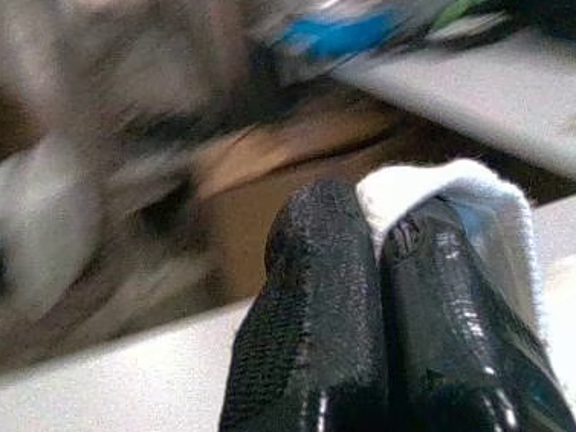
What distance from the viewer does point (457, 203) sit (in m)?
0.092

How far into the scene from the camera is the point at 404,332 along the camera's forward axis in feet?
0.214

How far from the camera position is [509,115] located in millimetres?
822

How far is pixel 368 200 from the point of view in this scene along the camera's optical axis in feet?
0.287

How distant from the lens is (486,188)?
0.089m

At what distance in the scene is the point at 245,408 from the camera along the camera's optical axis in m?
0.061

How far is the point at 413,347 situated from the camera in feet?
0.205

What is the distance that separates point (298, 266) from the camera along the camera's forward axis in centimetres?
7.1

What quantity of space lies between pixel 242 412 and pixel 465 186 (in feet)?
0.153

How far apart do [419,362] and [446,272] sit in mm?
12

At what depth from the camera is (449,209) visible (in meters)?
0.084

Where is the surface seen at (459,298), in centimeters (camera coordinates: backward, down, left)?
(-6.5, 0.9, -1.8)

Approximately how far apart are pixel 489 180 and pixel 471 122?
0.778m

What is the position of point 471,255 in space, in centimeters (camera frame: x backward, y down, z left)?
(-7.2, 0.5, -2.1)

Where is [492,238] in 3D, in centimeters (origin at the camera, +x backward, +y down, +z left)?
(-9.6, 0.4, -3.2)
